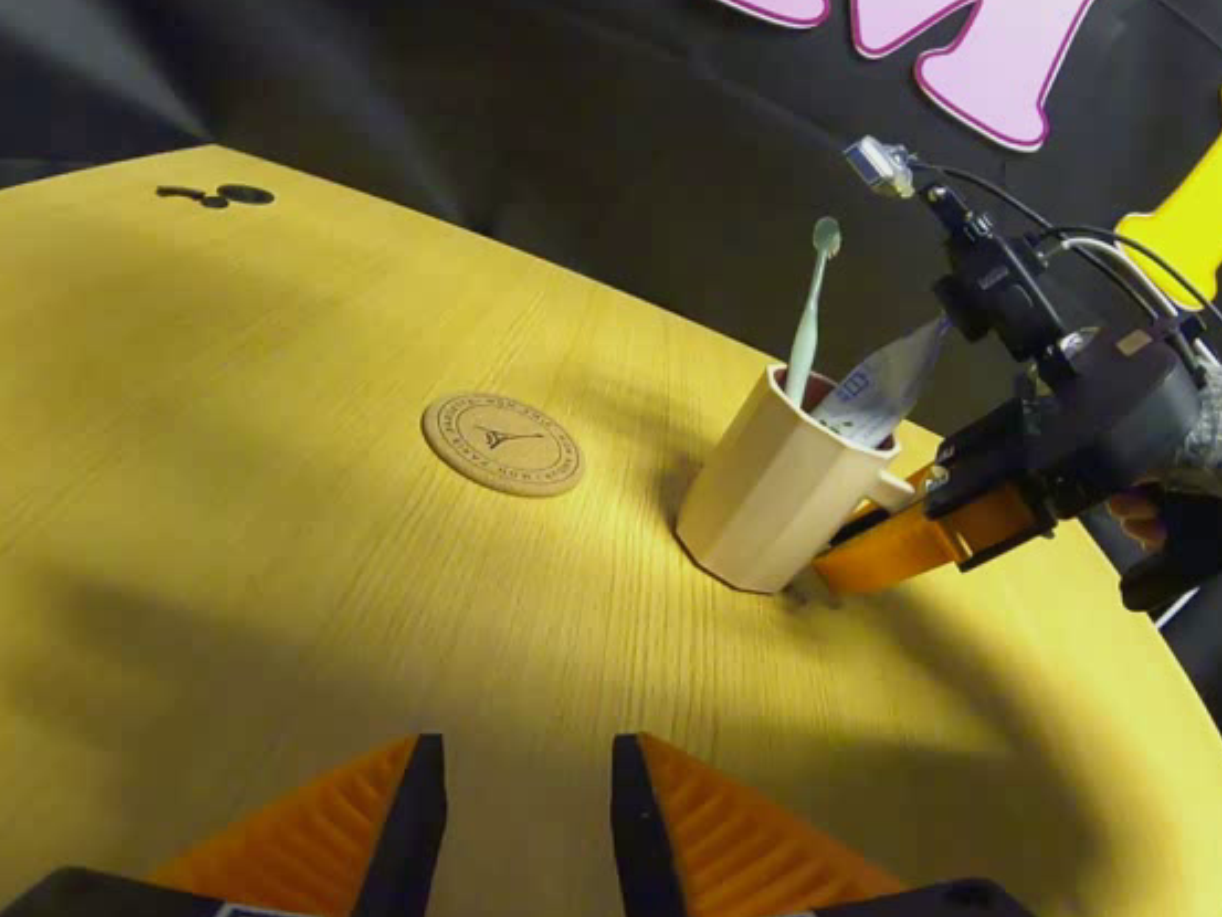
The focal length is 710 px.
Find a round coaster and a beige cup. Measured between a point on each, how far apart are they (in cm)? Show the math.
Round coaster: pixel (502, 440), depth: about 37.8 cm
Beige cup: pixel (785, 478), depth: about 31.3 cm
Gap across the image: about 13.5 cm
Depth gap = 37.8 - 31.3 = 6.5 cm
Total distance = sqrt(gap across the image^2 + depth gap^2) = sqrt(13.5^2 + 6.5^2) = 15.0 cm
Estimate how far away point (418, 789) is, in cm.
11.9
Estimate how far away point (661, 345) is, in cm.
60.1
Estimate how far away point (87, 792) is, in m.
0.141
